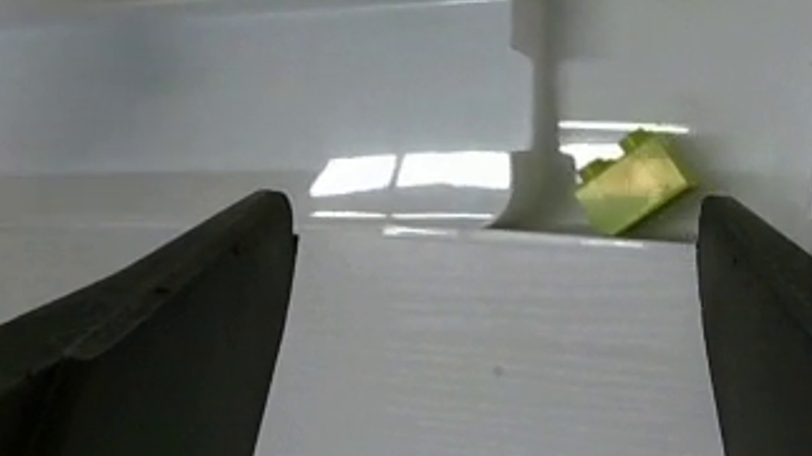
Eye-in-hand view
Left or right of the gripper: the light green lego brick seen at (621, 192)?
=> right
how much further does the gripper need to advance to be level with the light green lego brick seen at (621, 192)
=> around 0.088 meters
